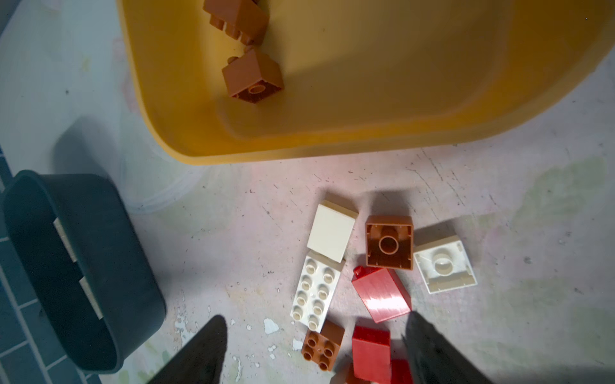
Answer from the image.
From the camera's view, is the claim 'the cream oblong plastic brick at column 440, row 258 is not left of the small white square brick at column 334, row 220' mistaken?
No
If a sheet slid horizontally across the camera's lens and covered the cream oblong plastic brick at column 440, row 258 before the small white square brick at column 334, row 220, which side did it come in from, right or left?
Right
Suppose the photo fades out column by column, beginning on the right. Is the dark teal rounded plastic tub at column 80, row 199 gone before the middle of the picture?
No
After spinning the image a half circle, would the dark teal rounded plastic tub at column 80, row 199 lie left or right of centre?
Right
